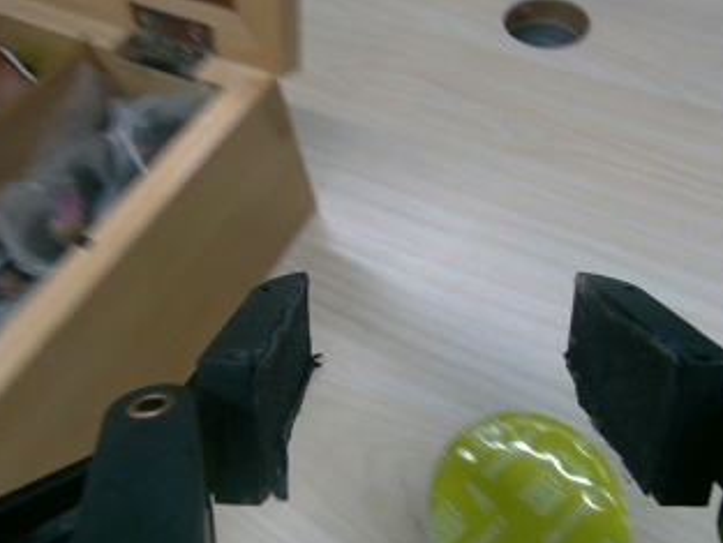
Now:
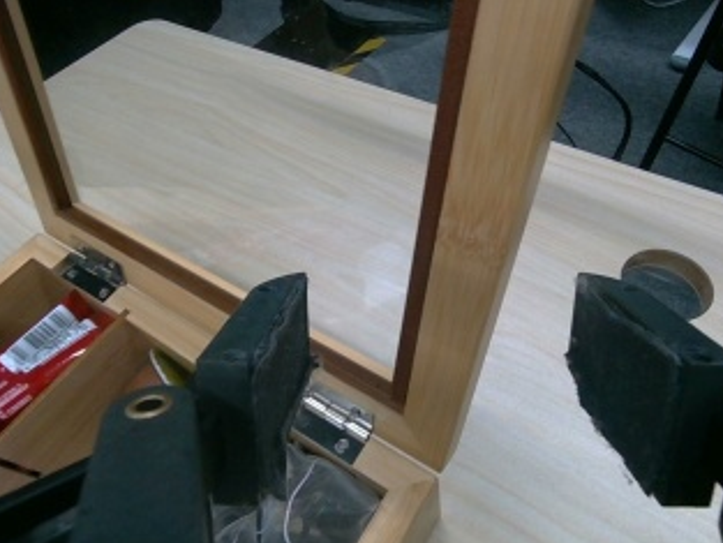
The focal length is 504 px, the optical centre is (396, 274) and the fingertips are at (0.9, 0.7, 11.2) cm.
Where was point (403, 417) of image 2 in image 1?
[235, 12]
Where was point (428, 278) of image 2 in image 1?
out of view
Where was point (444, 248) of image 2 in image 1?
out of view
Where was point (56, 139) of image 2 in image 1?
out of view
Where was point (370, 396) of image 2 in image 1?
[202, 1]
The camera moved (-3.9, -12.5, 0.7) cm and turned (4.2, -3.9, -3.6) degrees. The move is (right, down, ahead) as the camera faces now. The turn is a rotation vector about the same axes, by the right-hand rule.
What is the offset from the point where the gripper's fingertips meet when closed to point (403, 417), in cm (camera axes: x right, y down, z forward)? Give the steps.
Same point in image 1: (235, 12)
Lens distortion: small
Corrected for the turn = (235, 12) rotated by (-4.2, 3.9, 3.6) degrees = (292, 53)
Parallax in y = 53 - 417 = -364 px
Pixels from centre = 53 - 274 = -221 px
Depth = (focal length * move down - pixels from centre * move ahead) / parallax = (504 * (-12.5) - (-221) * 0.7) / (-364) = (-6300 - (-154.7)) / (-364) = -6145.3 / (-364) = 16.9 cm
Right of the camera = (x - centre x) * depth / focal length = (403 - 396) * 16.9 / 504 = 0.2 cm
Down from the camera = (y - centre y) * depth / focal length = (417 - 274) * 16.9 / 504 = 4.8 cm
From the fingertips = (right, down, depth) - fingertips = (0.2, 4.8, 16.9) - (0.9, 0.7, 11.2) = (-0.7, 4.1, 5.7) cm
Would closing now pinch that exact spot? no
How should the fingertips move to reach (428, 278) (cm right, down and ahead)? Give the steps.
Same point in image 1: out of view, so can't triangulate
Depth ≈ 13.2 cm
Right of the camera = (x - centre x) * depth / focal length = (428 - 396) * 13.2 / 504 = 0.8 cm
Down from the camera = (y - centre y) * depth / focal length = (278 - 274) * 13.2 / 504 = 0.1 cm
From the fingertips = (right, down, depth) - fingertips = (0.8, 0.1, 13.2) - (0.9, 0.7, 11.2) = (-0.1, -0.6, 2.0) cm
Would closing now pinch that exact spot? no
